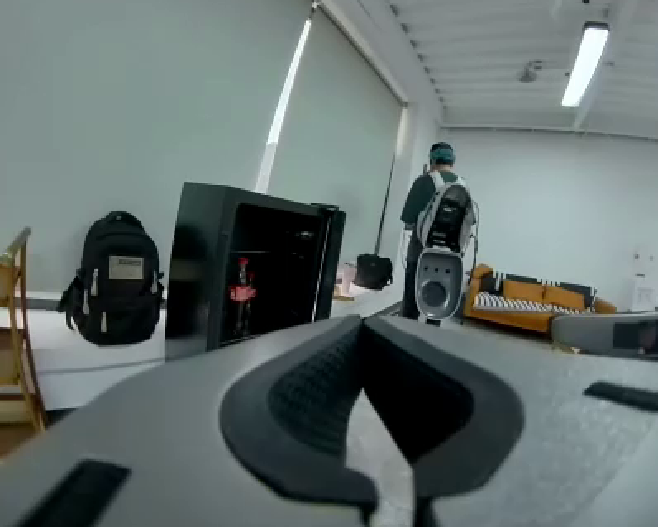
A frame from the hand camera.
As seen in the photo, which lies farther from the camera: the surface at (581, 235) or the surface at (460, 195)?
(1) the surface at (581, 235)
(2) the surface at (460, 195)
(1) the surface at (581, 235)
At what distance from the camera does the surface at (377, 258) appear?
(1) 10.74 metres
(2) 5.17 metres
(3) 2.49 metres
(3) 2.49 metres
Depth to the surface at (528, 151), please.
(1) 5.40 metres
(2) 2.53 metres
(2) 2.53 metres
